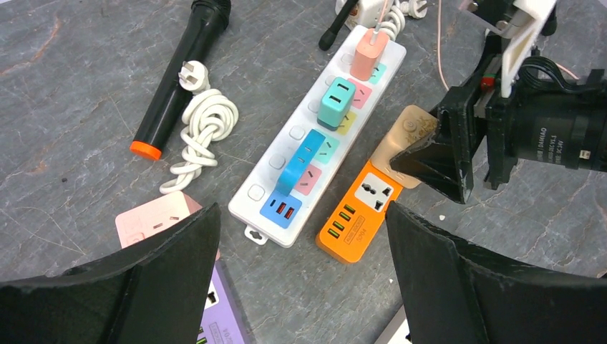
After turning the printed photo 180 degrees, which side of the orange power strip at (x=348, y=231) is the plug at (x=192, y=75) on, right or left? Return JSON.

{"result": "right"}

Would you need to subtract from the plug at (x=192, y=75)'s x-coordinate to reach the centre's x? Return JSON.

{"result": "no"}

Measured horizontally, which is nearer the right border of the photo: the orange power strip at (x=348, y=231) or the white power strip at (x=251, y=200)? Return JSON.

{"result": "the orange power strip"}

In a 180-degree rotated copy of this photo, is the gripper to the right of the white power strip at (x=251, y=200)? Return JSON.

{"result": "no"}

